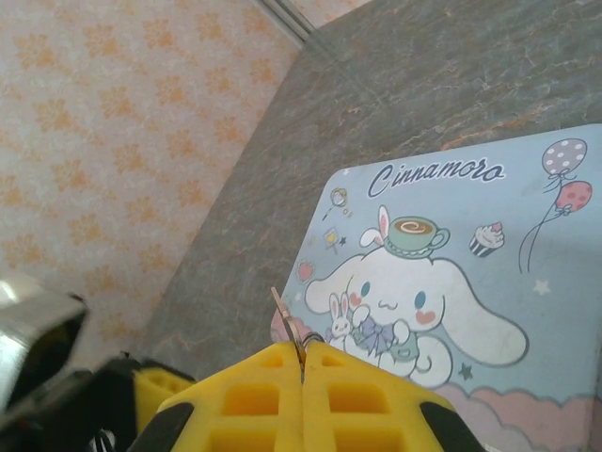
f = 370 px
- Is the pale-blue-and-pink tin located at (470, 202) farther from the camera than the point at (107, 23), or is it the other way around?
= point at (107, 23)
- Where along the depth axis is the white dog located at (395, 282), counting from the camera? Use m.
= 0.182
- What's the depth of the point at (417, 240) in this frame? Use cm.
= 18.4
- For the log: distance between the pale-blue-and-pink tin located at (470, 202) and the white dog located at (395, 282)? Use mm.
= 52
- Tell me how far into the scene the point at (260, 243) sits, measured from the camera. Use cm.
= 46.9
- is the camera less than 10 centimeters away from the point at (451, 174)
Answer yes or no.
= no
